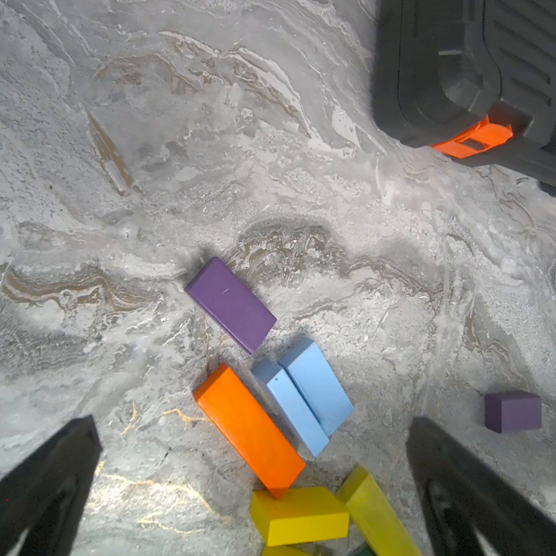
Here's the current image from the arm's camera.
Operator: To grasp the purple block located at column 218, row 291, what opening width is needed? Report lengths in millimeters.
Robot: 29 millimeters.
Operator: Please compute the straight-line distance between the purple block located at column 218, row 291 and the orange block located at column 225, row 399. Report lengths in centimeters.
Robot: 6.5 centimeters.
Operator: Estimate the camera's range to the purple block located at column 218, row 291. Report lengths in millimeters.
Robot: 213 millimeters.
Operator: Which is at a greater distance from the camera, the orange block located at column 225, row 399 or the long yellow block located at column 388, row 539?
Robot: The long yellow block.
